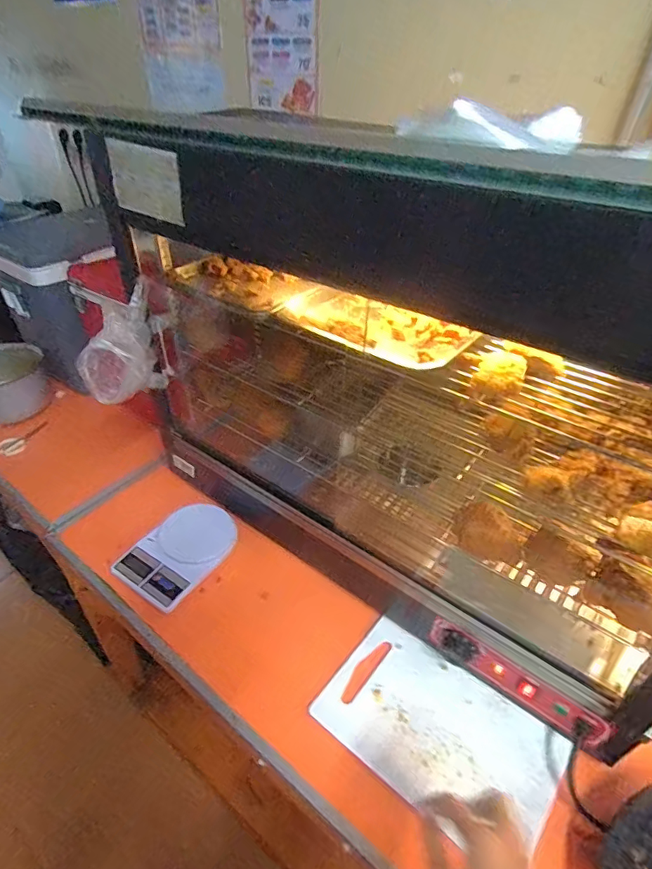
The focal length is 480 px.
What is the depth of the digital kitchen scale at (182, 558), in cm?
88.5
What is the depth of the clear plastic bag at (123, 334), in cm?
76.6
